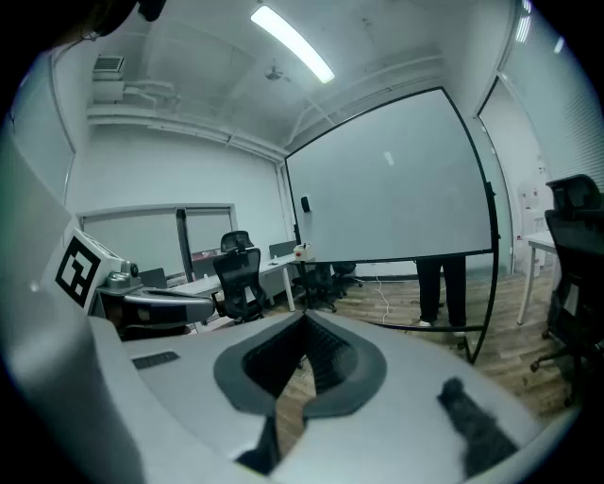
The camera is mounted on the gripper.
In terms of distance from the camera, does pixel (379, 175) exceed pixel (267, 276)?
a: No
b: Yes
a: No
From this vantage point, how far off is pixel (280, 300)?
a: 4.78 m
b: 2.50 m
b: 2.50 m
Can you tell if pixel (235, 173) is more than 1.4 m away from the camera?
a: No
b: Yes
b: Yes
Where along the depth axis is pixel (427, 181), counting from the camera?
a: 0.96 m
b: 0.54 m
b: 0.54 m
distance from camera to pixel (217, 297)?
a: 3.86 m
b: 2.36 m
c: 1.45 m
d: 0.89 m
c: 1.45 m
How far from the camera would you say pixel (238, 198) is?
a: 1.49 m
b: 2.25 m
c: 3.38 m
b: 2.25 m
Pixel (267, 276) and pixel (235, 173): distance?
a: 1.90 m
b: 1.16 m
a: 1.90 m
